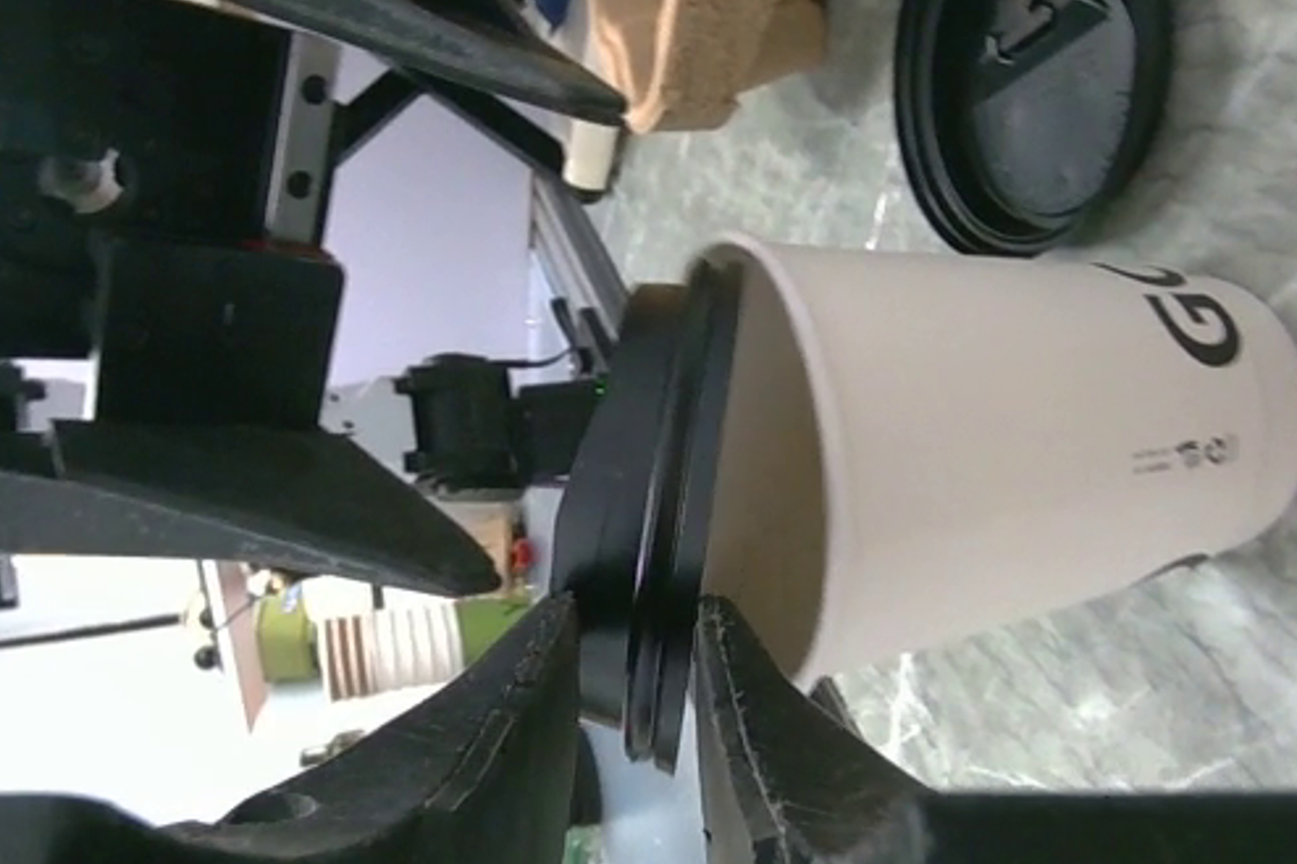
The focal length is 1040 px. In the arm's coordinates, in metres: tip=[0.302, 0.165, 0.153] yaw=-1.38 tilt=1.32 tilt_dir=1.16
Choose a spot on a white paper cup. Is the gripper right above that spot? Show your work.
White paper cup: at (972, 442)
Where the gripper would land: (677, 610)
Error right in the image ≈ -0.002 m
Error up in the image ≈ 0.021 m
Image right, in the arm's axes = (cos(yaw), sin(yaw)) = (cos(-1.38), sin(-1.38)) = (0.190, -0.982)
Image up, in the arm's axes = (-sin(yaw), cos(yaw)) = (0.982, 0.190)
Move = error right · image right + error up · image up = -0.002 · (0.190, -0.982) + 0.021 · (0.982, 0.190) = (0.020, 0.006) m
Target = tip + move = (0.302, 0.165) + (0.020, 0.006) = (0.322, 0.171) m
Length of the move = √(0.020² + 0.006²) = 0.021 m
Lined up (within 0.02 m)? 0.021 ≥ 0.02, so no
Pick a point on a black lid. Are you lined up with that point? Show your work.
Black lid: at (1035, 19)
Where the gripper would land: (677, 610)
Error right in the image ≈ -0.106 m, after correcting for the viewing angle (in raw pixels, the point is right of the landing spot)
Error up in the image ≈ 0.097 m
Image right, in the arm's axes = (cos(yaw), sin(yaw)) = (cos(-1.38), sin(-1.38)) = (0.190, -0.982)
Image up, in the arm's axes = (-sin(yaw), cos(yaw)) = (0.982, 0.190)
Move = error right · image right + error up · image up = -0.106 · (0.190, -0.982) + 0.097 · (0.982, 0.190) = (0.075, 0.123) m
Target = tip + move = (0.302, 0.165) + (0.075, 0.123) = (0.377, 0.288) m
Length of the move = √(0.075² + 0.123²) = 0.144 m
Lined up (within 0.02 m)? 0.144 ≥ 0.02, so no
